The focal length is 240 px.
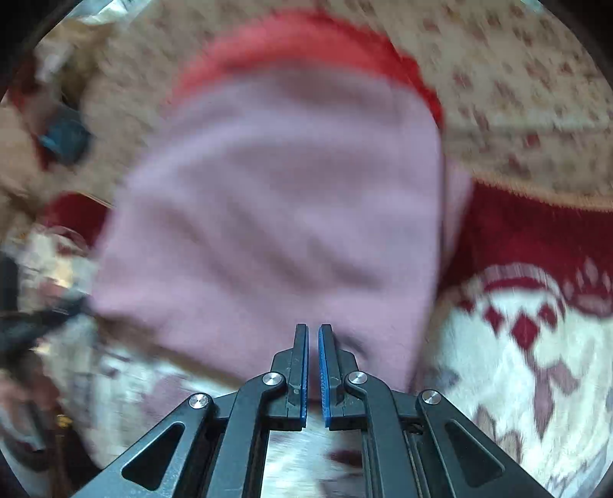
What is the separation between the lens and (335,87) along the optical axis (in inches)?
6.05

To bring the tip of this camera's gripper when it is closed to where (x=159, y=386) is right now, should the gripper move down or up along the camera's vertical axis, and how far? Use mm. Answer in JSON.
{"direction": "down", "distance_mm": 48}

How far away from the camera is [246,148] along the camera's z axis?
6.58 inches

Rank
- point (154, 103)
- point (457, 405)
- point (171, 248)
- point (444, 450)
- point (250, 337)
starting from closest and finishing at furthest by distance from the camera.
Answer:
point (444, 450) < point (457, 405) < point (250, 337) < point (171, 248) < point (154, 103)

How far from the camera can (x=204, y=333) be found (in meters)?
0.14

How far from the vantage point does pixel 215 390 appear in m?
0.13

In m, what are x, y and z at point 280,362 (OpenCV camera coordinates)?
(-0.011, 0.037, 0.090)

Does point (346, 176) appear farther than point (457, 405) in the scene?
Yes

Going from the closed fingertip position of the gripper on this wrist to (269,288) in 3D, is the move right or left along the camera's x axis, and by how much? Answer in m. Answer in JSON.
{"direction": "left", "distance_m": 0.024}

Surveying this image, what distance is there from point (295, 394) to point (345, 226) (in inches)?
3.79

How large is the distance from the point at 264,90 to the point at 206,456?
0.26 metres

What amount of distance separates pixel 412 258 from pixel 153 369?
19.4 centimetres

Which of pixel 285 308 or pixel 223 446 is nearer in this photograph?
pixel 223 446

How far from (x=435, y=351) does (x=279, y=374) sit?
0.09 m

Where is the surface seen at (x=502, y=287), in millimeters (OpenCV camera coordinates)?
(135, 11, 123)

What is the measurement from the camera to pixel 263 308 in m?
0.14

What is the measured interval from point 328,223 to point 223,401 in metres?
0.11

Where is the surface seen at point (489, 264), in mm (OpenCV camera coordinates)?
(135, -5, 137)

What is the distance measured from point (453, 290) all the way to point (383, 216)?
6.7cm

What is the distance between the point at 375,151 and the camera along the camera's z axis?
0.462 feet

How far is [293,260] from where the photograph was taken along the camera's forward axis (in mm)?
138

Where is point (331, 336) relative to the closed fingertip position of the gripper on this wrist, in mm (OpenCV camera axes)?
(10, -7, -25)

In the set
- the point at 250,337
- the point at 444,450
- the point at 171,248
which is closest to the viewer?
the point at 444,450

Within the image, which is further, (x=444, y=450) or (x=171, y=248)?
(x=171, y=248)

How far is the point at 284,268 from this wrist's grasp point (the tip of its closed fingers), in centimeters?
4.2

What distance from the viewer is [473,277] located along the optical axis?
13.3cm

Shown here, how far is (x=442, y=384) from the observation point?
10.1 cm
